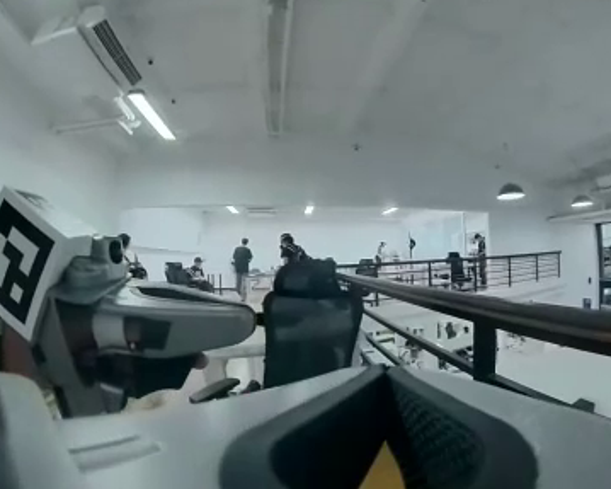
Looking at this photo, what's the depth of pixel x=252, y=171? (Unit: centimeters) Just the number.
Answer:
444.4
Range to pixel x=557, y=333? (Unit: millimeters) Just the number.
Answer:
322
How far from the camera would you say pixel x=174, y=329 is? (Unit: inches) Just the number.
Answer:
6.5
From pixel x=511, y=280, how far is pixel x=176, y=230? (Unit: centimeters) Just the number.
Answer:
689.2
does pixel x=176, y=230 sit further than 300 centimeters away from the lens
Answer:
yes
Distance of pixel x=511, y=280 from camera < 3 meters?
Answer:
no
